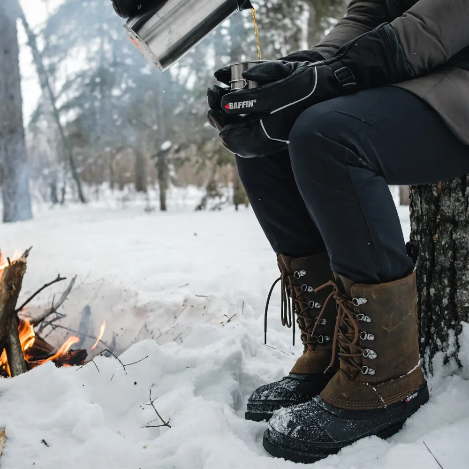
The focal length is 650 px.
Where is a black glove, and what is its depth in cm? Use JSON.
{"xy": [273, 103], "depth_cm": 110.8}
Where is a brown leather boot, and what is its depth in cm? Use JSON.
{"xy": [360, 375], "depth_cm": 112.0}
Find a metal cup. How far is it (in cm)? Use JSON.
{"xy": [238, 75], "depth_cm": 113.2}
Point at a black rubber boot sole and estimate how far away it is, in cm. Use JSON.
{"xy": [341, 417], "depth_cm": 111.4}
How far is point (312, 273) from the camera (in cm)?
128.4
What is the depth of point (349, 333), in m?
1.127
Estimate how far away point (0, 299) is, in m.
1.492
